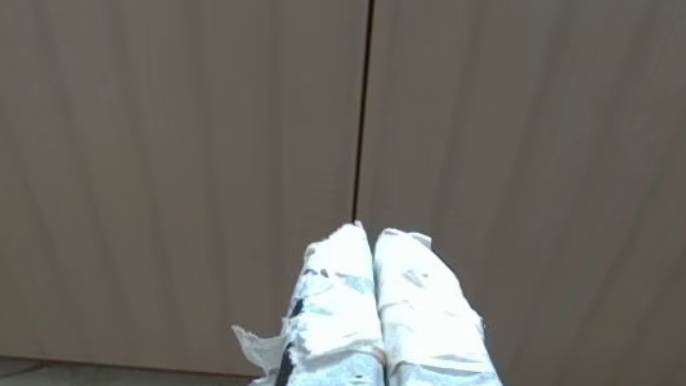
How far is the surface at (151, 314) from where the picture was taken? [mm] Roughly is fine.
Roughly 727 millimetres.
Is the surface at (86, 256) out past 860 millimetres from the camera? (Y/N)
N.
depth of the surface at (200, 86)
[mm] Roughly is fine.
Roughly 532 millimetres.
